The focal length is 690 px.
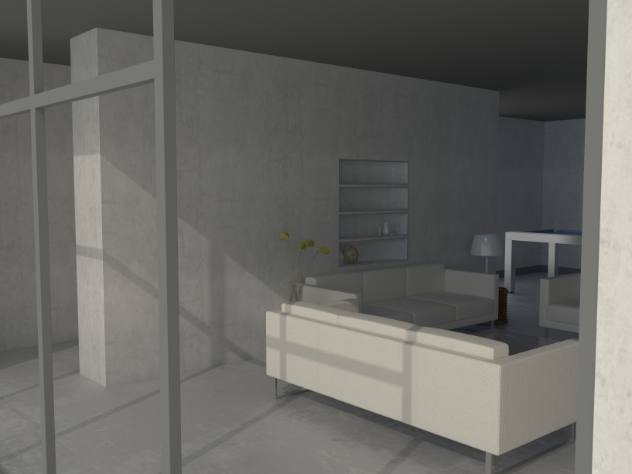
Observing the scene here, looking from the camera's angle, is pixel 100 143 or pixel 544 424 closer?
pixel 544 424

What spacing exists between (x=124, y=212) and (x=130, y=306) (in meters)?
0.68

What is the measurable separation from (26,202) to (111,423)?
8.92 feet

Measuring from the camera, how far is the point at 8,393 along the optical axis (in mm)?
4789

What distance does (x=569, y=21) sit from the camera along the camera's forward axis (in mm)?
4423

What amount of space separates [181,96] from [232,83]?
47 centimetres

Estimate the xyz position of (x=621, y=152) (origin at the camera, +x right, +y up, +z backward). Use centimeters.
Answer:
(40, 11, -89)

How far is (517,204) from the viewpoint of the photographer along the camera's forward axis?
10866 mm

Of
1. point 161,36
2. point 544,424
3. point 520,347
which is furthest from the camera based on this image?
point 520,347

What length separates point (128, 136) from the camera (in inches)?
194

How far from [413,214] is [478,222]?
3.54ft

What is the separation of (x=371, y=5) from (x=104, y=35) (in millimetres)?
1912

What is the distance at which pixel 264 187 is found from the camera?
571 centimetres

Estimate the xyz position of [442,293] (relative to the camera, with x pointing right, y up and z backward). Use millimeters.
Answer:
(1232, -555, -6653)

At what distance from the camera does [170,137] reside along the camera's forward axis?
188 cm

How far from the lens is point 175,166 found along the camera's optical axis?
1893mm

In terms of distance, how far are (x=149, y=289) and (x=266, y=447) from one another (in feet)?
5.95

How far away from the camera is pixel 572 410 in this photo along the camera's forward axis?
3.64m

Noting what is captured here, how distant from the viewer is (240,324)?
563cm

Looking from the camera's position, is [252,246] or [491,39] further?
[252,246]

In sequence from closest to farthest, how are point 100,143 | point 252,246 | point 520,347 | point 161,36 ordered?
point 161,36 < point 100,143 < point 520,347 < point 252,246

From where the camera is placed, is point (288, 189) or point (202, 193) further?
point (288, 189)

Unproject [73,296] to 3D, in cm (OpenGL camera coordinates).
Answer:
(-223, -55, -641)
